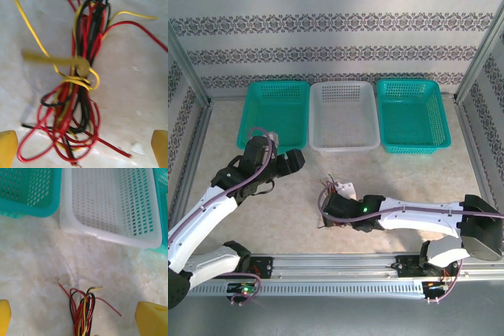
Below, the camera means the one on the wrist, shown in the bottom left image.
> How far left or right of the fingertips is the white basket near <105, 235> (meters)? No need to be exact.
0.06 meters to the right
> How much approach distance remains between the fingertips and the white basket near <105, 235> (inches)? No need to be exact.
~7 inches
